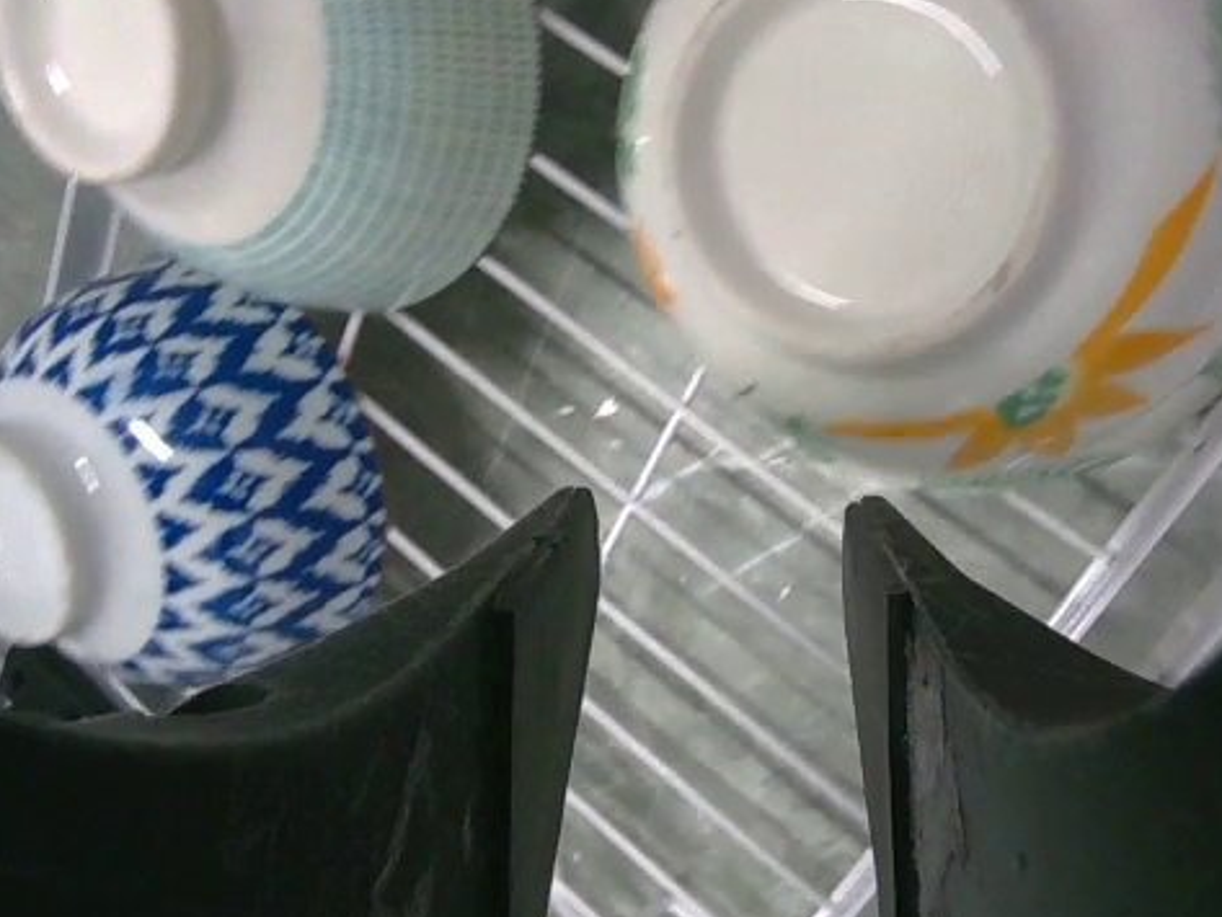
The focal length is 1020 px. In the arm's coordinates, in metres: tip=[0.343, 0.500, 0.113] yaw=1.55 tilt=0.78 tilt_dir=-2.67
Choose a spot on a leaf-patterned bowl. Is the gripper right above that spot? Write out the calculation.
Leaf-patterned bowl: pixel (983, 117)
Where the gripper would land: (925, 380)
Gap right in the picture ≈ 0.033 m
Gap up in the picture ≈ 0.055 m
Picture right, in the arm's axes = (cos(yaw), sin(yaw)) = (cos(1.55), sin(1.55)) = (0.021, 1.000)
Picture up, in the arm's axes = (-sin(yaw), cos(yaw)) = (-1.000, 0.021)
Move = gap right * picture right + gap up * picture up = 0.033 * (0.021, 1.000) + 0.055 * (-1.000, 0.021) = (-0.054, 0.034) m
Goal = tip + move = (0.343, 0.500) + (-0.054, 0.034) = (0.289, 0.534) m
Distance to move = sqrt((-0.054)^2 + 0.034^2) = 0.064 m
Lined up (within 0.02 m)? 0.064 >= 0.02, so no
